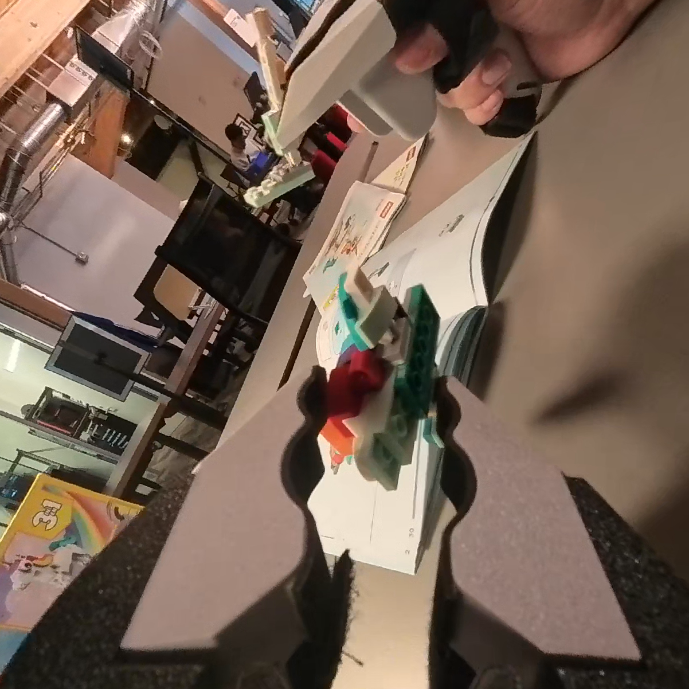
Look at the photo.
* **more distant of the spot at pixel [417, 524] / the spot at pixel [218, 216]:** The spot at pixel [218, 216].
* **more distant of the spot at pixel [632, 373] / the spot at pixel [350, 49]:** The spot at pixel [350, 49].
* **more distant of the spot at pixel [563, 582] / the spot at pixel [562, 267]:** The spot at pixel [562, 267].
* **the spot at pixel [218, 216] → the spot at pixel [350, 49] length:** 83.3 inches.
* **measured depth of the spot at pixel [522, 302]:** 8.0 inches.
